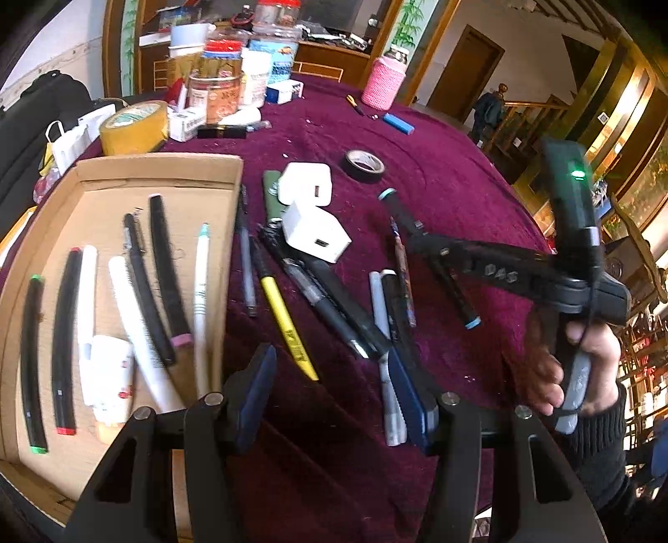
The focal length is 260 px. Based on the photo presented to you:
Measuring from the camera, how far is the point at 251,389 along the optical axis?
82mm

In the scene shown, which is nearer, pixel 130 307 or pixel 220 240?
pixel 130 307

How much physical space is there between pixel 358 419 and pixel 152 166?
11.28 inches

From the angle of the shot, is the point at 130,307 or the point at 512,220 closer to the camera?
the point at 130,307

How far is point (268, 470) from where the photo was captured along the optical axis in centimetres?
12.2

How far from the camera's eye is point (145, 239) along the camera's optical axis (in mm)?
173

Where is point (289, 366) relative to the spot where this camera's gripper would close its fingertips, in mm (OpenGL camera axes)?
(-28, -22, -33)

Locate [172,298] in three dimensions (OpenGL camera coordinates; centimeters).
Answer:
(-10.6, -1.2, -14.7)

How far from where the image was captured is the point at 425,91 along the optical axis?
3.514 metres

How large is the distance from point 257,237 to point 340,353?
0.400 feet

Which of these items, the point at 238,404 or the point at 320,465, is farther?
the point at 320,465

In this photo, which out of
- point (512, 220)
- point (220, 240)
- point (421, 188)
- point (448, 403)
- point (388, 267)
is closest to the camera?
point (448, 403)

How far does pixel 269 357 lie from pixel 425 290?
183 millimetres

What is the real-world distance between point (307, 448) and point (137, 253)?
185 mm

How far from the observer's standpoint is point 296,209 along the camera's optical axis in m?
0.198

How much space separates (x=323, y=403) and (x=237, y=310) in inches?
3.45

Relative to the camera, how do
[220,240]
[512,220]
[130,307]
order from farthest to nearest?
[512,220] → [220,240] → [130,307]

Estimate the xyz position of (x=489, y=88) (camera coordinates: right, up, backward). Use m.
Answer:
(2.970, 3.651, -3.151)

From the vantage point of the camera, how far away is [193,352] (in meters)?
0.143

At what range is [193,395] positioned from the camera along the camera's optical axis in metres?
0.129

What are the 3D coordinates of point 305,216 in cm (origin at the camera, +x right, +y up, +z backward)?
(-2.0, 4.9, -19.0)

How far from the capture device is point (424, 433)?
65 mm

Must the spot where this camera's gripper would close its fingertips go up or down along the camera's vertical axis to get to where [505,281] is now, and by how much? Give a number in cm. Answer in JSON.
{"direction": "up", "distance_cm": 3.5}

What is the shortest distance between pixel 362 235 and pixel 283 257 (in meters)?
0.093

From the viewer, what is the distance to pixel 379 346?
0.559ft

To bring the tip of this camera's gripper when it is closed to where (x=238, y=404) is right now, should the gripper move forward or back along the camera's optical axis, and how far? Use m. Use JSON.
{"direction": "back", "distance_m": 0.058}

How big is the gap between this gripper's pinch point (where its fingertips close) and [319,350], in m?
0.050
